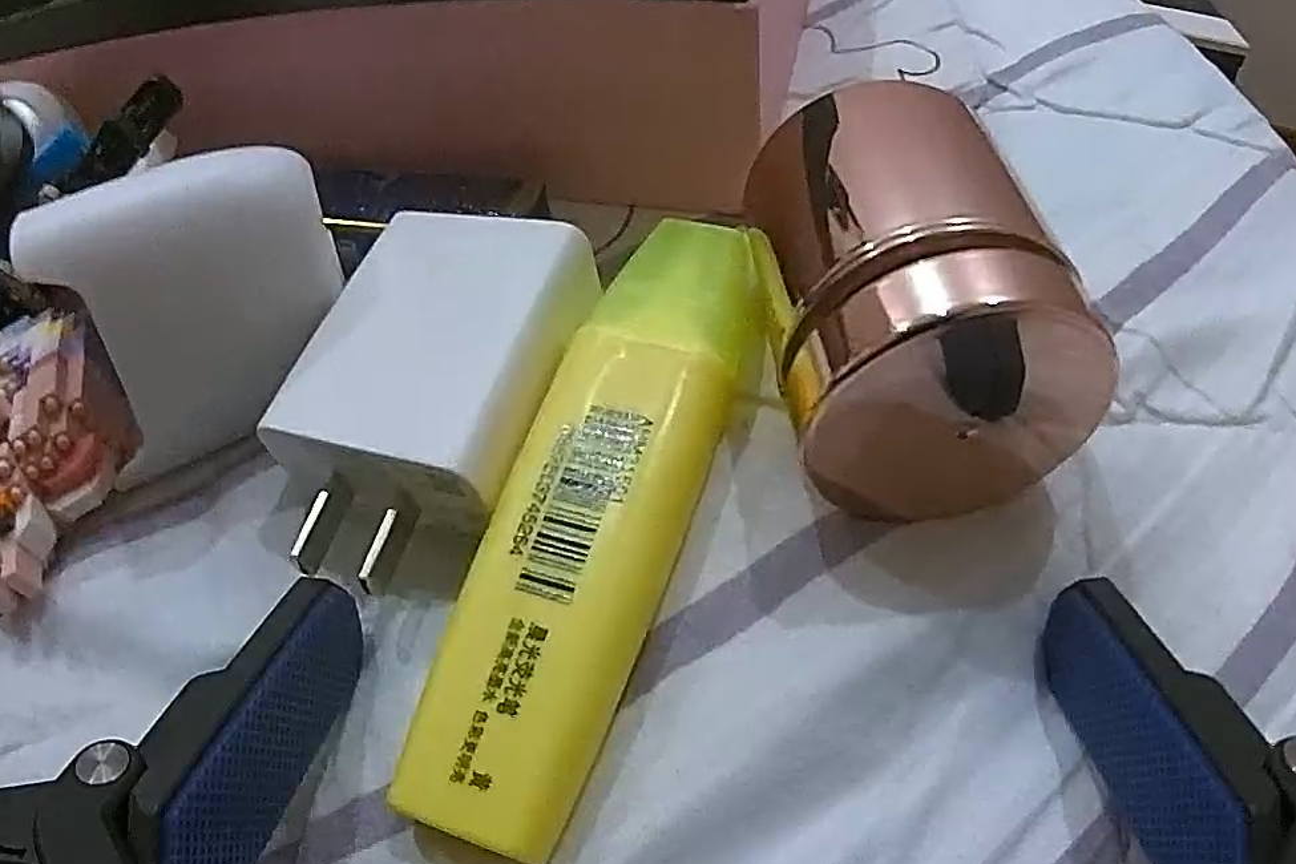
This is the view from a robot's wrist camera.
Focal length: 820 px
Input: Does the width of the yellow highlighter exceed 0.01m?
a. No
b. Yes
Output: b
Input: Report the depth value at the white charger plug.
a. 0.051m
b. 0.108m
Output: b
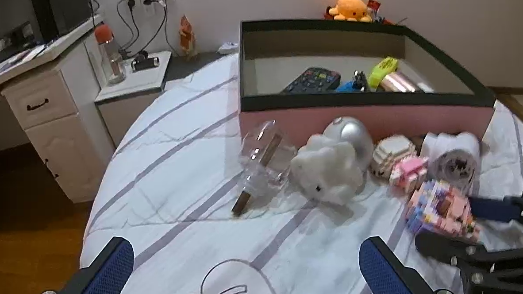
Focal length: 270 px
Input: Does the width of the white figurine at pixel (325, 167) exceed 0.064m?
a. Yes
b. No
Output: b
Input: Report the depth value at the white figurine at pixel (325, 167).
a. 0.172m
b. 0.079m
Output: a
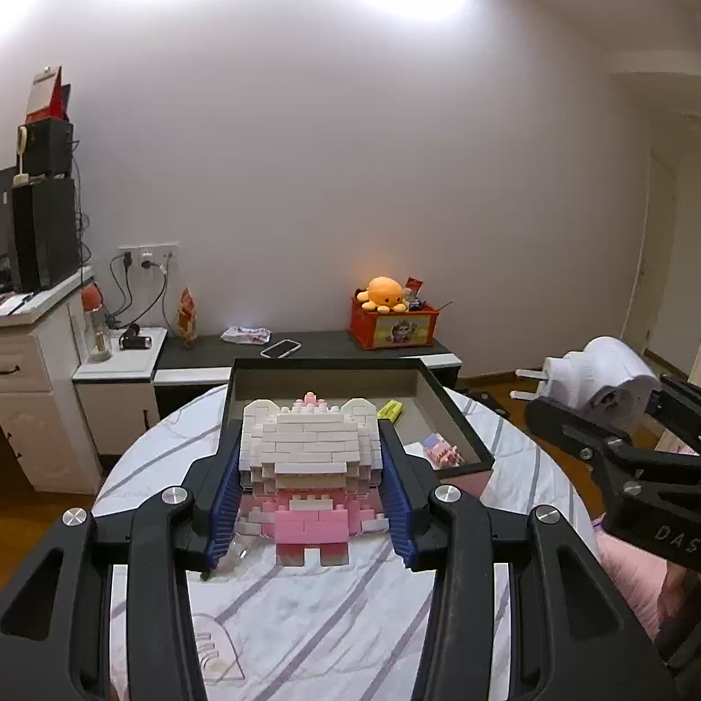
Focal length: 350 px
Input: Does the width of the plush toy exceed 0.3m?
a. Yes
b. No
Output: b
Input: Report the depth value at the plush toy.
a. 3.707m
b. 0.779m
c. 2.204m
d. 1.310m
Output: d
